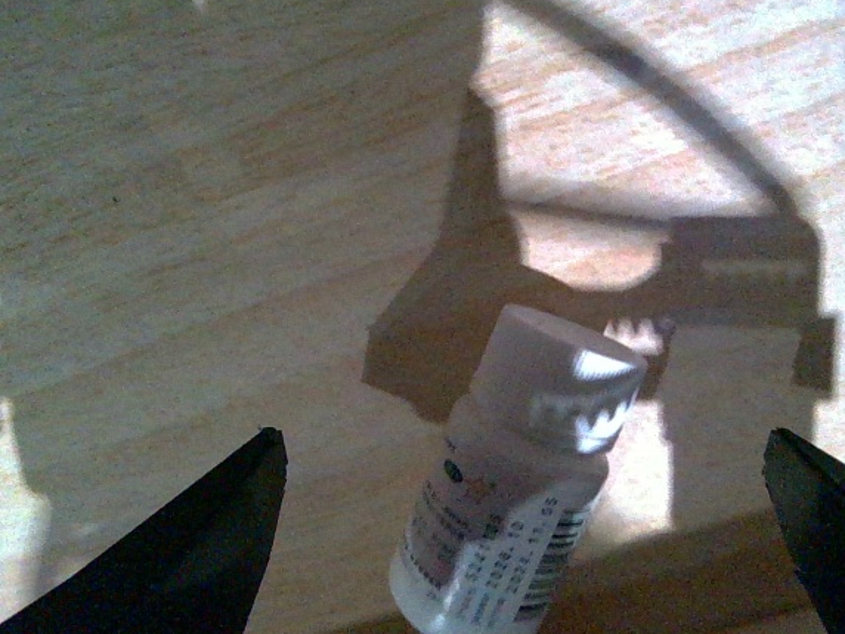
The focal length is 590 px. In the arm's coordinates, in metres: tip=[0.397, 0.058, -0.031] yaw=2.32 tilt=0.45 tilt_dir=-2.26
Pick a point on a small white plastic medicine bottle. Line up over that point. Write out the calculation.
Small white plastic medicine bottle: pixel (510, 520)
Where the gripper would land: (519, 452)
Gap right in the picture: about -0.002 m
Gap up in the picture: about -0.008 m
Picture right, in the arm's axes = (cos(yaw), sin(yaw)) = (cos(2.32), sin(2.32)) = (-0.681, 0.732)
Picture up, in the arm's axes = (-sin(yaw), cos(yaw)) = (-0.732, -0.681)
Move = gap right * picture right + gap up * picture up = -0.002 * (-0.681, 0.732) + (-0.008) * (-0.732, -0.681) = (0.007, 0.004) m
Target = tip + move = (0.397, 0.058) + (0.007, 0.004) = (0.404, 0.062) m
Length of the move = sqrt(0.007^2 + 0.004^2) = 0.008 m
Lined up already (within 0.02 m)? 0.008 < 0.02, so yes
